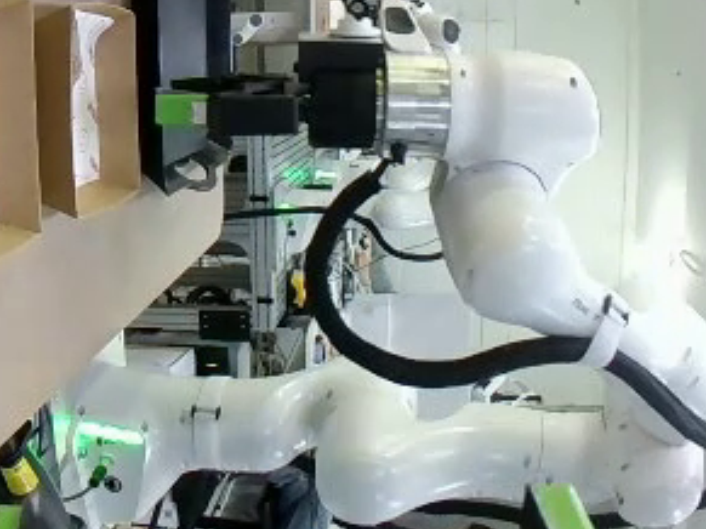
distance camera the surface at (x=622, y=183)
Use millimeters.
5025 millimeters
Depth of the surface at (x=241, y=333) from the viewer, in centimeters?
272.3 centimeters
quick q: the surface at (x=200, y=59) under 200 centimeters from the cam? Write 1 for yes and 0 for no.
1
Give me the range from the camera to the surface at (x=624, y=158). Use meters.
4.983 meters
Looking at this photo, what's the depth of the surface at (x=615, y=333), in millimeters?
694 millimeters
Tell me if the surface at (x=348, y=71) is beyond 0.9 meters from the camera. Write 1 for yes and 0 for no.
0
